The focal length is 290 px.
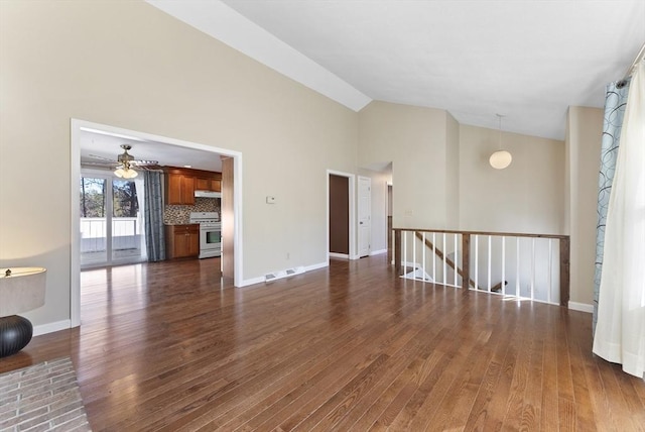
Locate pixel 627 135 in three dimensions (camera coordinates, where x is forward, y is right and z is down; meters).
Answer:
(2.09, 2.23, -0.59)

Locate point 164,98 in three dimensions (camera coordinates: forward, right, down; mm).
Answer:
(3629, -2004, -1492)

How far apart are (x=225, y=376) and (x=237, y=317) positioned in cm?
121

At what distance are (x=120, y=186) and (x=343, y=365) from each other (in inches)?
281

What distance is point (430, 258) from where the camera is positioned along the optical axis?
6.06 metres

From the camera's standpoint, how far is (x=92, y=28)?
305cm

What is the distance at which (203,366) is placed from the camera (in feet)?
7.20

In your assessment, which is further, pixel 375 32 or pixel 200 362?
pixel 375 32

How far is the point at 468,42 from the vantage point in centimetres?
289

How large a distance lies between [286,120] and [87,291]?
423 cm

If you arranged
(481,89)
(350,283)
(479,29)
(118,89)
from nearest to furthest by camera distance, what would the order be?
(479,29), (118,89), (481,89), (350,283)

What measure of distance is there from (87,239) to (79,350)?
503 centimetres

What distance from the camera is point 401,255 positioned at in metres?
6.05

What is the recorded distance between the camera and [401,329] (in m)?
2.90

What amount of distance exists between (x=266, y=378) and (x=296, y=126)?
14.7 feet

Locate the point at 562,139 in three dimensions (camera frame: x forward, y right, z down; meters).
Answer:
(5.51, 4.64, -1.47)

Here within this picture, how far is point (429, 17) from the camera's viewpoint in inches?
107

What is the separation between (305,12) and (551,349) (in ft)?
14.0

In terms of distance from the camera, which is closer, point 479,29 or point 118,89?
point 479,29

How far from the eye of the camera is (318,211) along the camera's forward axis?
19.8ft

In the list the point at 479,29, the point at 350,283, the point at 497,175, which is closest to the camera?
the point at 479,29

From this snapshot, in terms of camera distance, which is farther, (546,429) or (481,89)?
(481,89)

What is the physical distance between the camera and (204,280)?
5.06m
